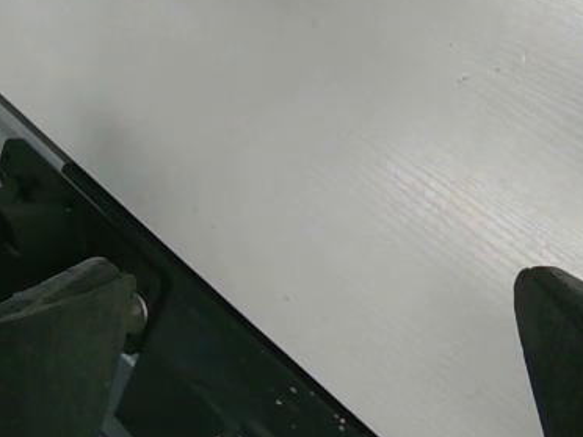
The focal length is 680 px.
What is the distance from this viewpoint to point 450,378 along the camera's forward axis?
353 millimetres

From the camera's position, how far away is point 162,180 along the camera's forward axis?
18.32 inches

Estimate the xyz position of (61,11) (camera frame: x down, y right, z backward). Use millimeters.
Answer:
(-156, -172, -512)

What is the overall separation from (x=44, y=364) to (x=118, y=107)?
1.308 feet

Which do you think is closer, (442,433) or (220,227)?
(442,433)

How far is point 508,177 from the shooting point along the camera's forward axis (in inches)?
12.77

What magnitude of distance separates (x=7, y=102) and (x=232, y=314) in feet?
0.921

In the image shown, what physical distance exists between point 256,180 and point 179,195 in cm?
6.6

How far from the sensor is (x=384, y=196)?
0.366 metres

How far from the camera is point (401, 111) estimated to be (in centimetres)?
35.4

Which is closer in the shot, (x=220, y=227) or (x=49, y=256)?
(x=220, y=227)

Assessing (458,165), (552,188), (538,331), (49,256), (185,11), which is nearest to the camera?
(538,331)

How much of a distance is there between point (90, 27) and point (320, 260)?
0.827 ft

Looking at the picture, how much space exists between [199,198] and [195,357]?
107mm

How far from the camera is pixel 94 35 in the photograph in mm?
492

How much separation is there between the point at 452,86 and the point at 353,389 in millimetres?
178

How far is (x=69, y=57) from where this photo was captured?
20.09 inches

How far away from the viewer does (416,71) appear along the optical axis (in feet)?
1.142

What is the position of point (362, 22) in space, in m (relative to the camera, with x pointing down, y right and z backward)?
(-0.107, 0.039, -0.364)

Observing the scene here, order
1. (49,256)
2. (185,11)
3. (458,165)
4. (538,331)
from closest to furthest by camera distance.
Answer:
(538,331) < (458,165) < (185,11) < (49,256)

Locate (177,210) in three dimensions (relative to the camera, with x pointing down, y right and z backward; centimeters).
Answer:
(-0.6, -7.5, -45.9)

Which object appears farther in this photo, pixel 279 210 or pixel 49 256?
pixel 49 256

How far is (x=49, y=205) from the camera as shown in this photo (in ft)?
1.636
